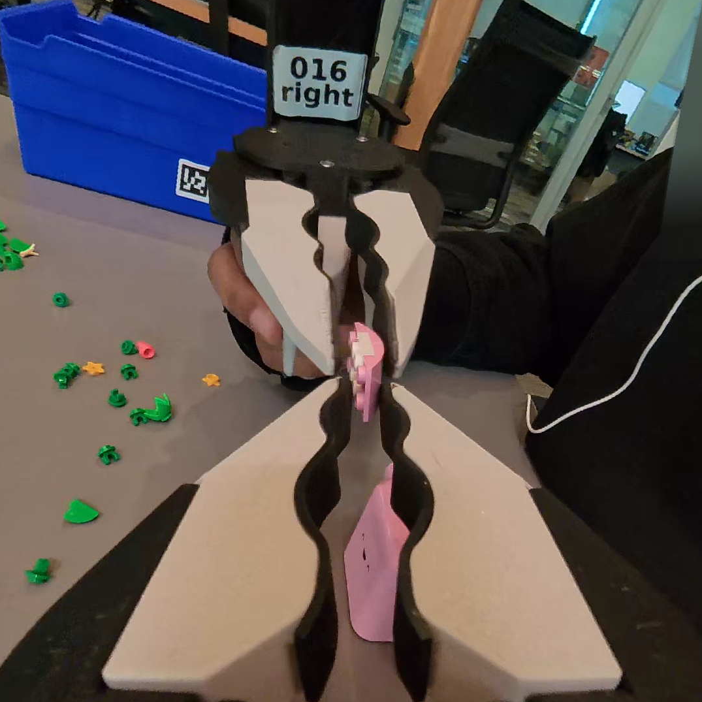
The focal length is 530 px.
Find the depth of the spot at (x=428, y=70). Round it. about 269 centimetres
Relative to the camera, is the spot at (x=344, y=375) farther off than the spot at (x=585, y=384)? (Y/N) N
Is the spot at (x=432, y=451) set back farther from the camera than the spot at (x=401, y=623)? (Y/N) Y
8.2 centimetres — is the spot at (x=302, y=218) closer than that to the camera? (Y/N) N
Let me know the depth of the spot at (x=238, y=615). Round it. about 7 centimetres
